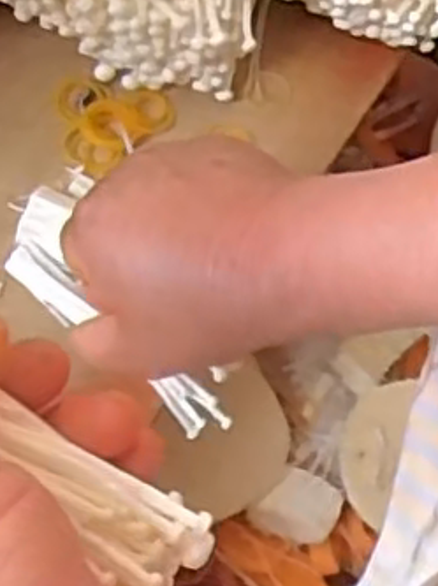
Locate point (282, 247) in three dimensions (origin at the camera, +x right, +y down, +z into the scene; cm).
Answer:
(2.1, -1.5, 35.3)

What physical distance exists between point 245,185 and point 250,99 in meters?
0.14

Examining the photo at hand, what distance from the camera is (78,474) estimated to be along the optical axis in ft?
0.81

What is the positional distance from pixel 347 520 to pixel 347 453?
38mm

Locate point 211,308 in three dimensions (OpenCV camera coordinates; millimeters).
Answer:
(-2, 6, 368)

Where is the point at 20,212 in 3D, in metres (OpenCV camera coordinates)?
(-0.089, -0.036, 0.469)

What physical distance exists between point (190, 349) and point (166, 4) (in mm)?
168

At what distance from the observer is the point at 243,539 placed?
1.765ft

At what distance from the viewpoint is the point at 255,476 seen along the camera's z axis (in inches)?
21.22

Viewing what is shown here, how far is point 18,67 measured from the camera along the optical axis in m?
0.49

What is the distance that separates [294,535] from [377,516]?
44mm

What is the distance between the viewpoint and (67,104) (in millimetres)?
493

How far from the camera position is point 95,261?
0.39 meters

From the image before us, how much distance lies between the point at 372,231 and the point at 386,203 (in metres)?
0.01

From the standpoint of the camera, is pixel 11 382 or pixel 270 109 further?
pixel 270 109

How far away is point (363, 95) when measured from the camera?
0.53m

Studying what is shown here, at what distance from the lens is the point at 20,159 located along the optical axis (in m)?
0.48

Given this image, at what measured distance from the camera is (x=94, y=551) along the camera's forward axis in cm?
24.4

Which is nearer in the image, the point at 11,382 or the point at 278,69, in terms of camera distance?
the point at 11,382

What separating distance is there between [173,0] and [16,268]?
5.35 inches
